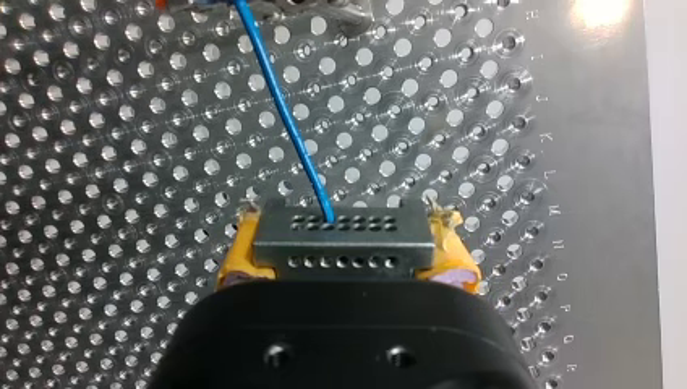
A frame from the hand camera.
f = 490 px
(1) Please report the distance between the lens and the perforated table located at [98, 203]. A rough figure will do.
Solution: 304 millimetres
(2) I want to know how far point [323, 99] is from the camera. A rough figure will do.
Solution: 268 millimetres
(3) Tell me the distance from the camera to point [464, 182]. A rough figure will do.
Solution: 281 millimetres
